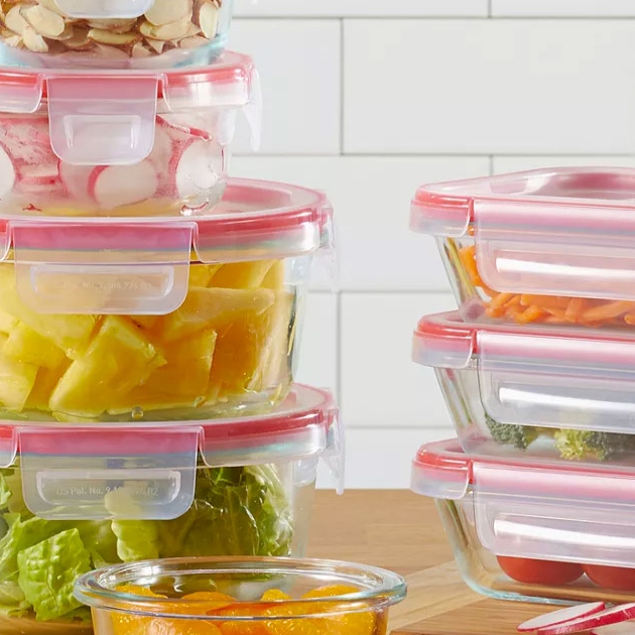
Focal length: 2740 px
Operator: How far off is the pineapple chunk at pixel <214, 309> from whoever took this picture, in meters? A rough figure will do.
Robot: The estimated depth of the pineapple chunk at pixel <214, 309> from the camera is 1.01 meters.
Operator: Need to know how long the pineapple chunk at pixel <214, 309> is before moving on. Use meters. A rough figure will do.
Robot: The longest side of the pineapple chunk at pixel <214, 309> is approximately 0.04 meters.
